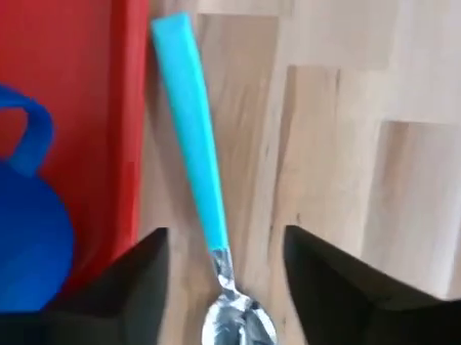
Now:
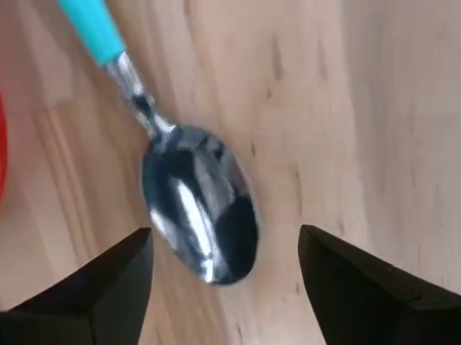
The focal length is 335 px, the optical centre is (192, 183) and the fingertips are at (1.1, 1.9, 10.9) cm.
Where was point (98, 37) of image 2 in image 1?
[213, 232]
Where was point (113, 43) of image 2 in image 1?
[222, 241]
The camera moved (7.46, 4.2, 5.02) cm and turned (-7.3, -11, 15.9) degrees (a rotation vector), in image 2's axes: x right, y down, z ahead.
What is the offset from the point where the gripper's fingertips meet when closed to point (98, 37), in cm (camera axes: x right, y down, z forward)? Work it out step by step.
In image 1: (213, 232)
Lens distortion: small
Corrected for the turn = (213, 232) rotated by (7.3, 11, -15.9) degrees = (285, 173)
Disparity in x = 285 - 98 = 187 px
Pixels from centre = 285 - 192 = 93 px
Depth = (focal length * move right - pixels from centre * move ahead) / disparity = (335 * 7.46 - 93 * 5.02) / 187 = (2499.1 - 466.86) / 187 = 2032.24 / 187 = 10.9 cm
Right of the camera = (x - centre x) * depth / focal length = (98 - 192) * 10.9 / 335 = -3.1 cm
Down from the camera = (y - centre y) * depth / focal length = (37 - 183) * 10.9 / 335 = -4.8 cm
Offset = (right, down, depth) - fingertips = (-3.1, -4.8, 10.9) - (1.1, 1.9, 10.9) = (-4.2, -6.7, 0.0) cm
Between the fingers? no
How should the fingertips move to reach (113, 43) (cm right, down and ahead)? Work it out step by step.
In image 1: (222, 241)
Lens distortion: small
Corrected for the turn = (222, 241) rotated by (7.3, 11, -15.9) degrees = (297, 180)
Disparity in x = 297 - 113 = 184 px
Pixels from centre = 297 - 192 = 105 px
Depth = (focal length * move right - pixels from centre * move ahead) / disparity = (335 * 7.46 - 105 * 5.02) / 184 = (2499.1 - 527.1) / 184 = 1972 / 184 = 10.7 cm
Right of the camera = (x - centre x) * depth / focal length = (113 - 192) * 10.7 / 335 = -2.5 cm
Down from the camera = (y - centre y) * depth / focal length = (43 - 183) * 10.7 / 335 = -4.5 cm
Offset = (right, down, depth) - fingertips = (-2.5, -4.5, 10.7) - (1.1, 1.9, 10.9) = (-3.6, -6.4, -0.2) cm
Between the fingers? no
